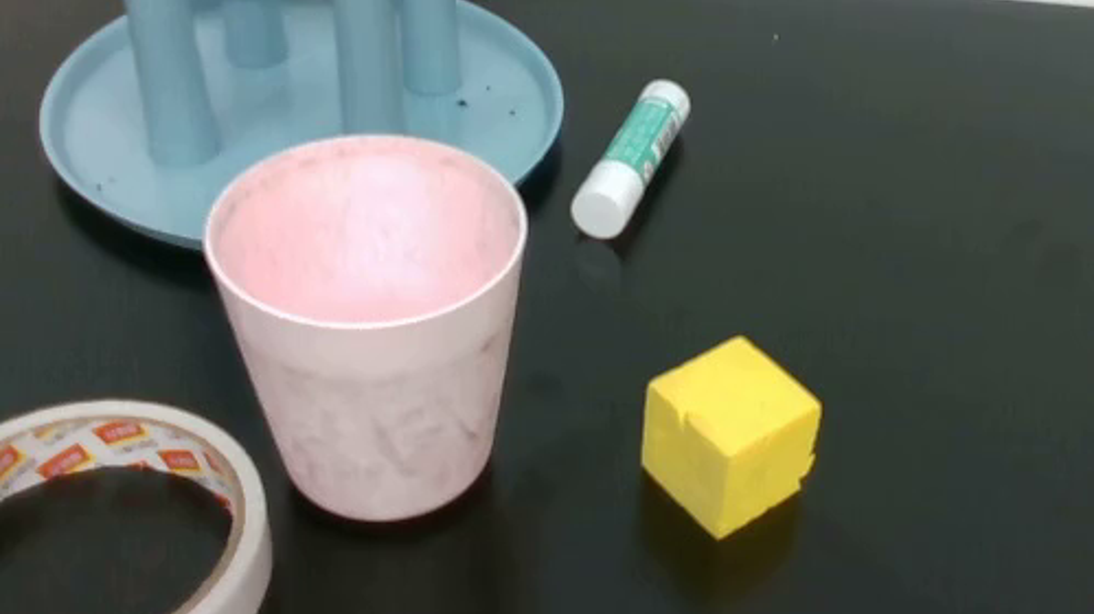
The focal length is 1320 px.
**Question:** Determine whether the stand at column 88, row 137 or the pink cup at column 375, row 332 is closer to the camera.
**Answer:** the pink cup

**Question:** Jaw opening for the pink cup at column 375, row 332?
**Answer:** 6.9 cm

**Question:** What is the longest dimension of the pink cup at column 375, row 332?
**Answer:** 10.1 cm

